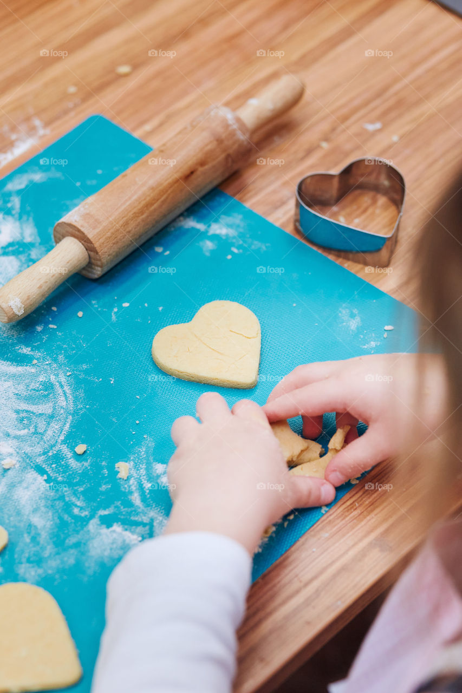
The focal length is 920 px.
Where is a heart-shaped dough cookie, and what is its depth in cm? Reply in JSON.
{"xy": [212, 346], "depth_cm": 49.3}
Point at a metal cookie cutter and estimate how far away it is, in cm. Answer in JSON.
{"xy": [365, 200], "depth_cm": 55.6}
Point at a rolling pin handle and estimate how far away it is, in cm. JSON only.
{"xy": [271, 102], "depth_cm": 57.8}
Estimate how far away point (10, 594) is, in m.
0.42
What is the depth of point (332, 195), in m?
0.56
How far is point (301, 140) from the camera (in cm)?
59.4
